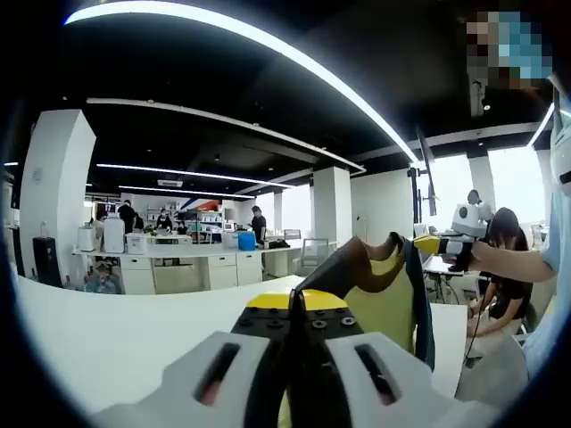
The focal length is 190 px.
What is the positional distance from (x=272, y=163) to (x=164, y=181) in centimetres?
347.5

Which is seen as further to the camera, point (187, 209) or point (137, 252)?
point (187, 209)

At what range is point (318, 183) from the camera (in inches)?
189.53

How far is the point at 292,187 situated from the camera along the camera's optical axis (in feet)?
19.54

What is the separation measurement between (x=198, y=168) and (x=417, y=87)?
500.4cm

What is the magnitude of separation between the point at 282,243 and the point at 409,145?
330.6cm

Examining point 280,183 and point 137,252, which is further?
point 280,183

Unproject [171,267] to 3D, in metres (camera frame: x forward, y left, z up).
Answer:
(3.571, 2.864, -1.341)

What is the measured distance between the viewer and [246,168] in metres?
4.93

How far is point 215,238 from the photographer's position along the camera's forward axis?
549.9 cm

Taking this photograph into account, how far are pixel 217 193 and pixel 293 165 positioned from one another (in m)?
2.85

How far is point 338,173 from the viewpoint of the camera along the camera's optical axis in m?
4.59

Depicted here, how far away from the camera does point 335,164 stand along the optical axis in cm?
456.7

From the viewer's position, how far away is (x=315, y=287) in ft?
0.40

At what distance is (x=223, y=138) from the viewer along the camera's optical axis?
10.336ft

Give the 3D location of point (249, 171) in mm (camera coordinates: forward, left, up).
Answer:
(5121, 1264, 1069)

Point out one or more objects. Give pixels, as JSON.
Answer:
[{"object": "white table", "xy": [107, 330]}, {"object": "yellow garment", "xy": [382, 299]}]

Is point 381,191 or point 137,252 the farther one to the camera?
point 381,191
